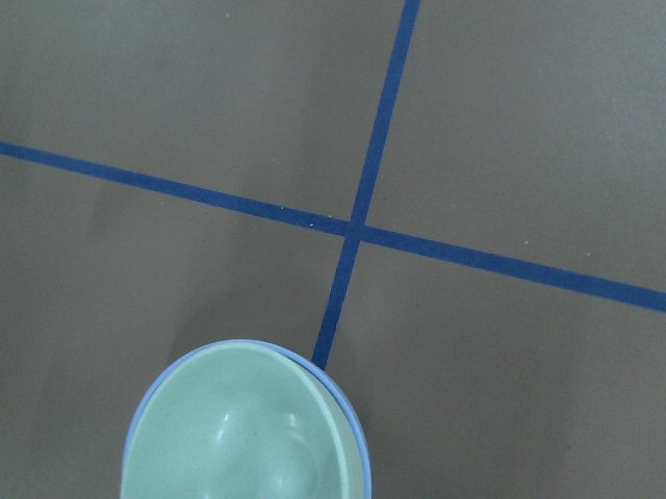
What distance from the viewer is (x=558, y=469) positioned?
0.253 metres

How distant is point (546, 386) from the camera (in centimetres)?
25.9

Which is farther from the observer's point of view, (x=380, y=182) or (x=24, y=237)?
(x=24, y=237)

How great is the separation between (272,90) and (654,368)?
27.9 centimetres

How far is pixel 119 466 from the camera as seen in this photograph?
1.043 ft

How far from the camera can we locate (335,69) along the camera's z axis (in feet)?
1.039

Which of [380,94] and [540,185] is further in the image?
[380,94]

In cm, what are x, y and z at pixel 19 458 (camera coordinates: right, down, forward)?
(-22.2, 15.0, 33.8)

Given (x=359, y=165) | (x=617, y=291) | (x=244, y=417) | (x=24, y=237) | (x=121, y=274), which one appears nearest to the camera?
(x=617, y=291)

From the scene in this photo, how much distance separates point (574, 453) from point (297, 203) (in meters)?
0.212

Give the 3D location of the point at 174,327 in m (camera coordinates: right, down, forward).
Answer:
(-0.106, 0.054, 0.321)

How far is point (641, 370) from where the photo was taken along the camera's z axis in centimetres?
24.9

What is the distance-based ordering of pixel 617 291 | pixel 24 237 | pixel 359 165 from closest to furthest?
pixel 617 291
pixel 359 165
pixel 24 237

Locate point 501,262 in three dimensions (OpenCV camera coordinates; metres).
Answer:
(0.096, 0.008, 0.274)

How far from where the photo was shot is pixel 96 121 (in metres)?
0.361

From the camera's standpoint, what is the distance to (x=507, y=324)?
0.882ft

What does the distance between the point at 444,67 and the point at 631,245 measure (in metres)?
0.149

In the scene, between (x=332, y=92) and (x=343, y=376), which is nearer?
(x=343, y=376)

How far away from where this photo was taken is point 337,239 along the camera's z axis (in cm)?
30.0

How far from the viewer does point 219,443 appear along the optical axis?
277 mm

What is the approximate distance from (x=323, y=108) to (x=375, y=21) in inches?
2.61

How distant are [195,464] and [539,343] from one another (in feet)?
0.667

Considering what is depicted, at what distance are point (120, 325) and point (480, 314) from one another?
23.9 centimetres
